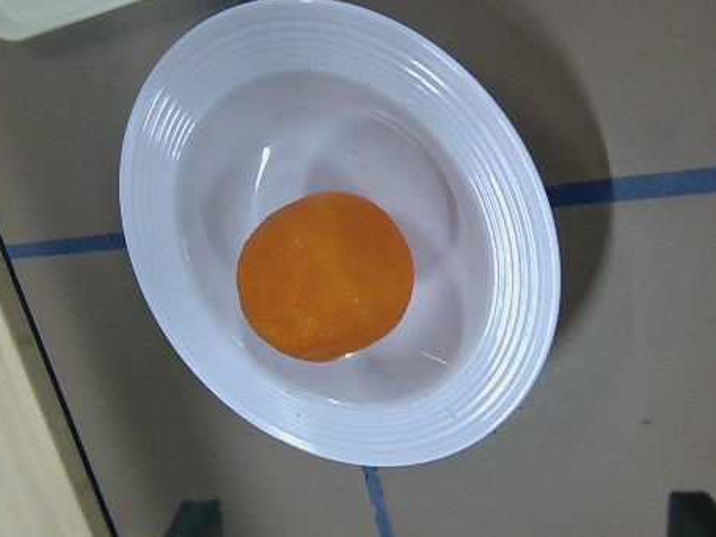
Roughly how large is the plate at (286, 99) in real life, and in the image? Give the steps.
Actual size ~ 21.8 cm
Endpoints: (201, 24), (478, 439)
Apparent size = sqrt((478 - 201)**2 + (439 - 24)**2) = 499 px
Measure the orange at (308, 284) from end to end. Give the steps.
Actual size ~ 7.6 cm
Endpoints: (245, 316), (403, 237)
Apparent size = sqrt((403 - 245)**2 + (316 - 237)**2) = 177 px
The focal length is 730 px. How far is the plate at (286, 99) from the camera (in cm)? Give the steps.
Distance from the camera = focal length * actual size / apparent size = 730 * 21.8 / 499 = 31.9 cm
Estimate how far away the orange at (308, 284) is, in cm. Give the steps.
Distance from the camera = focal length * actual size / apparent size = 730 * 7.6 / 177 = 31.3 cm
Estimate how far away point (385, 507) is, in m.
0.414
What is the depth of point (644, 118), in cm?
28.0
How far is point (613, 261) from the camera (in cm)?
30.6
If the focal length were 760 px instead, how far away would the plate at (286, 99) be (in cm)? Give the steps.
Distance from the camera = focal length * actual size / apparent size = 760 * 21.8 / 499 = 33.2 cm
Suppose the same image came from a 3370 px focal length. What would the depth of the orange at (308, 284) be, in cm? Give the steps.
Distance from the camera = focal length * actual size / apparent size = 3370 * 7.6 / 177 = 144.7 cm
